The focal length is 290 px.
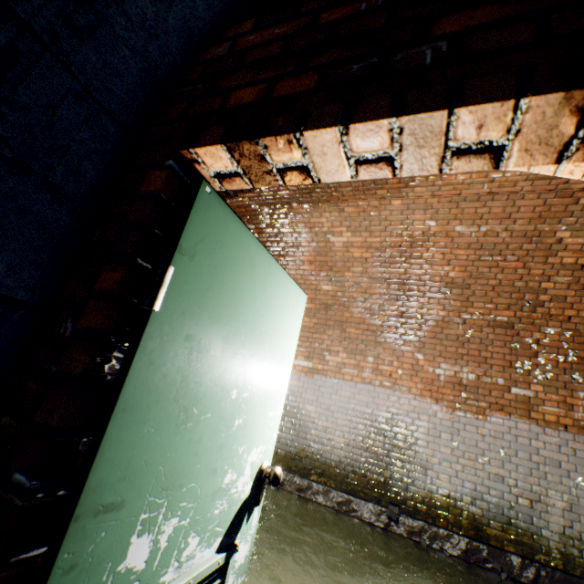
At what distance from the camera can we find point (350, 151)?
0.73 meters

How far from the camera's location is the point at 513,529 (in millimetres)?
3750

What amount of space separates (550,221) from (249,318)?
14.3 feet

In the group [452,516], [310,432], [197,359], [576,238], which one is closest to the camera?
[197,359]

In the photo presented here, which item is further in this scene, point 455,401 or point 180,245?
point 455,401

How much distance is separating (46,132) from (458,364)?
5247 millimetres

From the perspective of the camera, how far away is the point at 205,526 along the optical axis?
3.60 ft

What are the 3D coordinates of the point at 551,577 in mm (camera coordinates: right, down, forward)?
(3042, 3342, 3422)

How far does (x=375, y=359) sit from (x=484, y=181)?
307 cm

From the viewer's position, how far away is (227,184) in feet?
3.21

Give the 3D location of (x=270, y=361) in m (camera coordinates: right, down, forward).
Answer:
(-0.11, 0.35, 1.47)

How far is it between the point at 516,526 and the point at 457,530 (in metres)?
0.70

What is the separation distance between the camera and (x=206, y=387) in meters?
1.04

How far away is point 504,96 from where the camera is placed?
55 centimetres

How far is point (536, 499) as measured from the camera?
3775 mm

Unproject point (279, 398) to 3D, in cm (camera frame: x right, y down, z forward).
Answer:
(-7, 58, 160)

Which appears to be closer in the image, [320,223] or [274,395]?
[274,395]

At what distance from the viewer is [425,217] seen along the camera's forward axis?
167 inches

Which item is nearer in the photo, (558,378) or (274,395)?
(274,395)

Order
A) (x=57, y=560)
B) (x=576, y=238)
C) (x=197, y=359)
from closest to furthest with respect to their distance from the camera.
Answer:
(x=57, y=560) < (x=197, y=359) < (x=576, y=238)

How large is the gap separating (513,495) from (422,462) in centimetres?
112

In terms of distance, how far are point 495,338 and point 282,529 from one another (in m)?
4.08

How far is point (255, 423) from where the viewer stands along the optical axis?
4.55 ft
